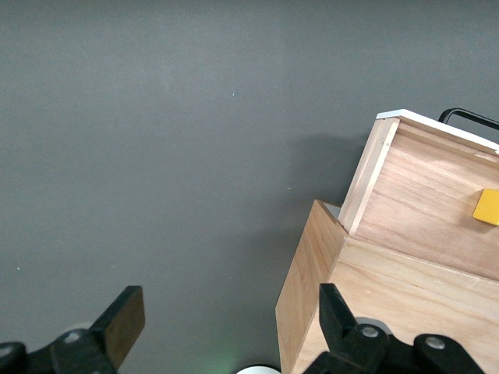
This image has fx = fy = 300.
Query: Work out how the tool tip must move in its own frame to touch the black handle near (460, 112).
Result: 12.2 inches right, 5.9 inches up and 11.1 inches forward
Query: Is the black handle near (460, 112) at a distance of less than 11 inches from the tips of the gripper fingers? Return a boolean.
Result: false
